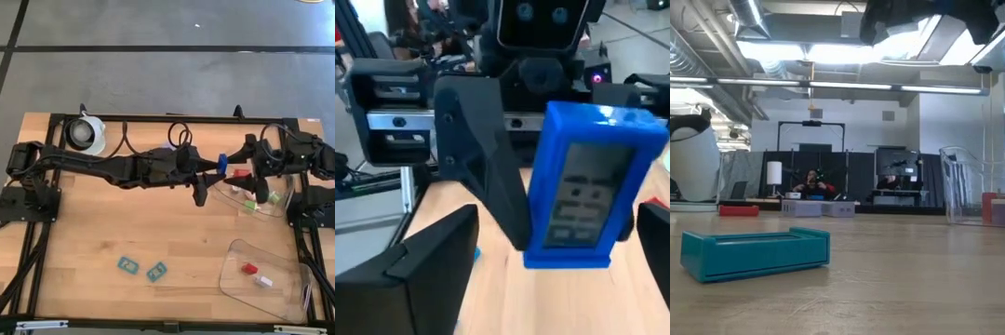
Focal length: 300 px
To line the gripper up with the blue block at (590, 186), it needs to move 0.008m right.
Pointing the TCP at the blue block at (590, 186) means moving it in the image up.
